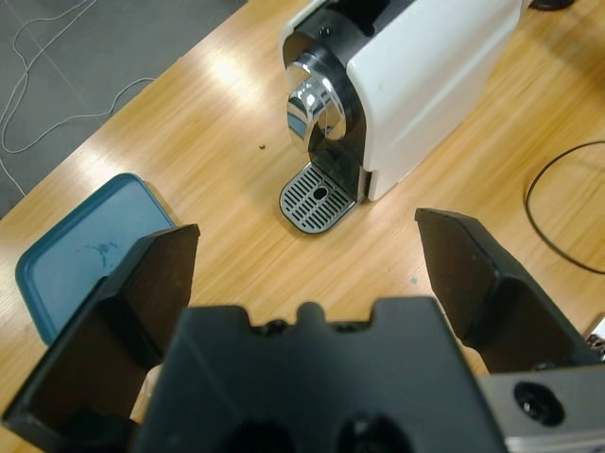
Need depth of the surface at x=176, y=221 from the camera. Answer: 40.6cm.
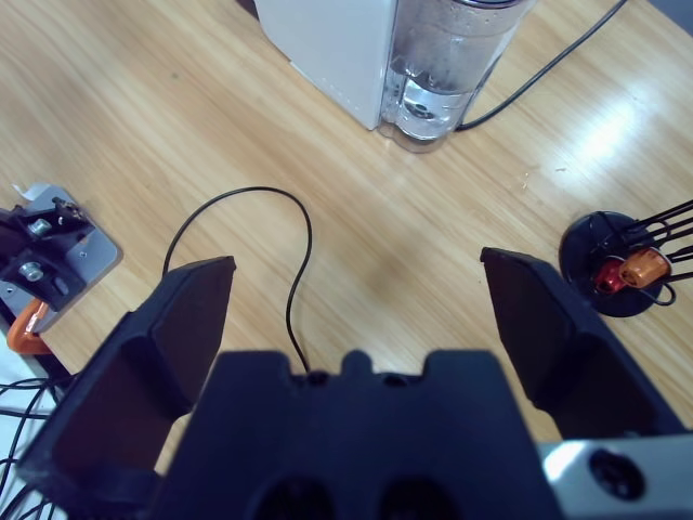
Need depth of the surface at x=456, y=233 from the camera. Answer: 33.5cm.
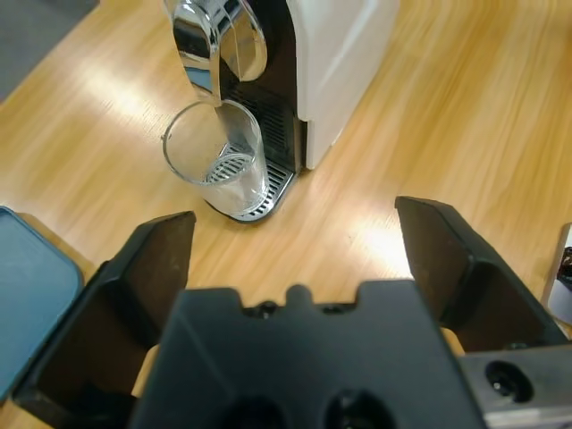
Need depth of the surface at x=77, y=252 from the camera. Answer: 28.8cm.
